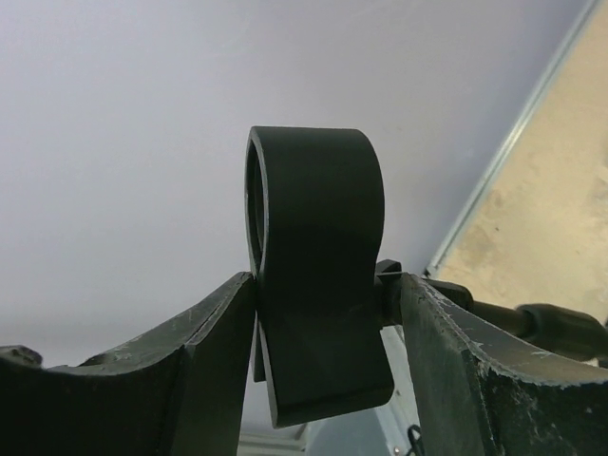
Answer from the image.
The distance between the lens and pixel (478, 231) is 0.438 metres.
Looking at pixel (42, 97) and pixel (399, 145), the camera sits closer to pixel (42, 97).
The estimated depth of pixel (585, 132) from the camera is 0.345 metres.
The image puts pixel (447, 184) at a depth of 0.507 metres.
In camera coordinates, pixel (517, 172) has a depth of 0.409 metres.
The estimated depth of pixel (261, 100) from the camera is 0.438 metres.
